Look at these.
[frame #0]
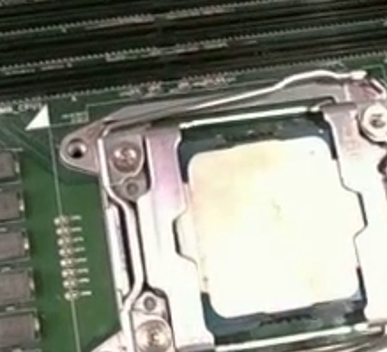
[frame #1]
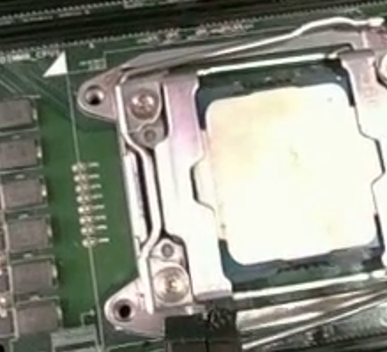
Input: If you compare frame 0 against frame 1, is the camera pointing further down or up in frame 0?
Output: Up.
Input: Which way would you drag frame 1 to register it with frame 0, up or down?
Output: Down.
